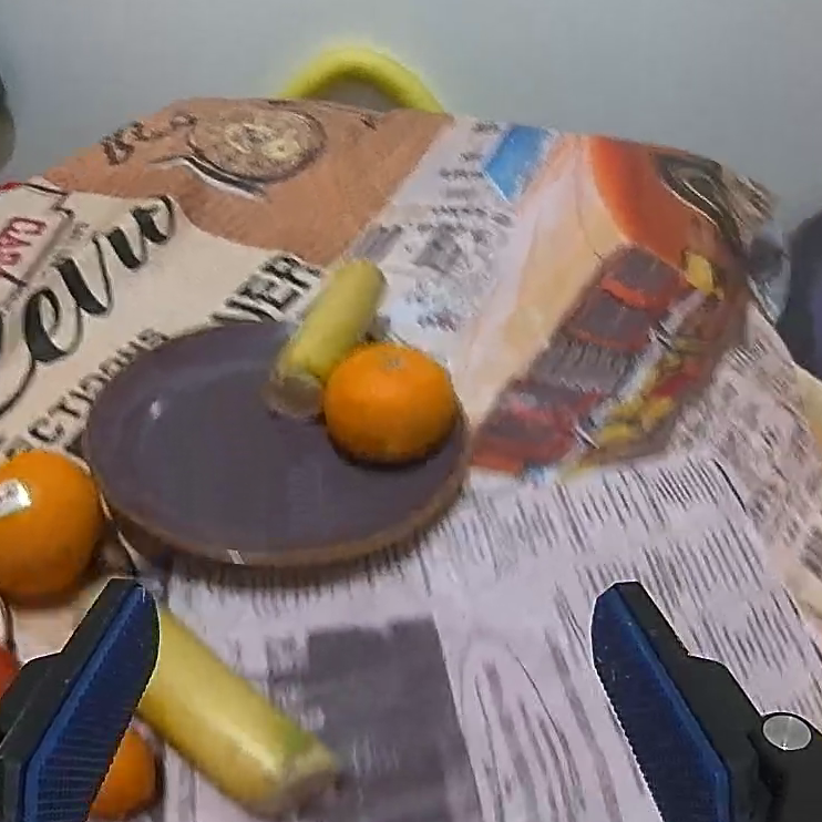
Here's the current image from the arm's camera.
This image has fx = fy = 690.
Set the gripper width for the small orange at <388, 399>: how wide is it? No need to be exact. Answer in a sentence. I'd put it at 6 cm.
What's the distance from my viewpoint to the small orange at <388, 399>? No need to be exact. Answer in a sentence. I'd say 32 cm.
Camera-to-dark round plate at <191, 459> range? No need to be exact. Answer in a sentence. I'd say 34 cm.
